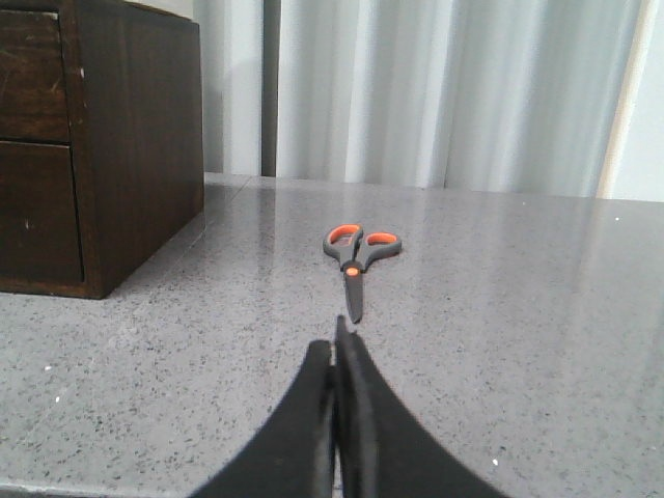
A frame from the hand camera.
spatial distance the scissors seen at (356, 261) to the spot at (91, 42) ... 10 in
the spot at (229, 393) camera range ... 11 in
camera-to-scissors seen at (356, 261) distance ... 18 in
viewer distance to the spot at (359, 72) ... 29 in
range to the spot at (457, 126) ... 30 in
